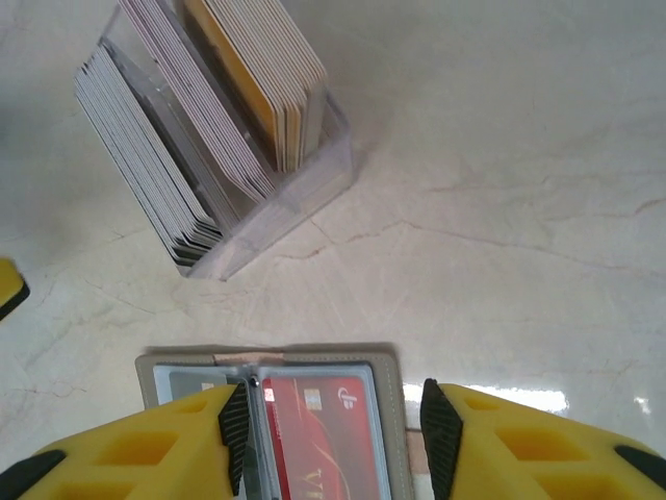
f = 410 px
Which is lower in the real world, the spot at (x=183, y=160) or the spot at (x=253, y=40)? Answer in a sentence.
The one that's lower is the spot at (x=183, y=160).
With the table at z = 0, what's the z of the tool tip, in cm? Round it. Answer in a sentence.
The fingertips are 11 cm off the table.
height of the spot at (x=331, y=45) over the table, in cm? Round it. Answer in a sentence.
Relative to the table, the height of the spot at (x=331, y=45) is 0 cm.
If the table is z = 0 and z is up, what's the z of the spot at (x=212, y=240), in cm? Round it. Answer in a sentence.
Relative to the table, the height of the spot at (x=212, y=240) is 5 cm.
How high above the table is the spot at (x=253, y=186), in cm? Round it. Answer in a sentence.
Measured up from the table, the spot at (x=253, y=186) is at 6 cm.
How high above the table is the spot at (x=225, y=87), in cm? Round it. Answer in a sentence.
The spot at (x=225, y=87) is 6 cm above the table.
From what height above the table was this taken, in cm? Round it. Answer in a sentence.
The camera is 19 cm above the table.
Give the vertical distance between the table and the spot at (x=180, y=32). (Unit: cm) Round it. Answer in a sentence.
The spot at (x=180, y=32) is 7 cm above the table.
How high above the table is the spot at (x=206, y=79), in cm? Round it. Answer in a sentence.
Measured up from the table, the spot at (x=206, y=79) is at 7 cm.
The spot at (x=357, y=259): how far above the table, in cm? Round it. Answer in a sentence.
Measured up from the table, the spot at (x=357, y=259) is at 0 cm.
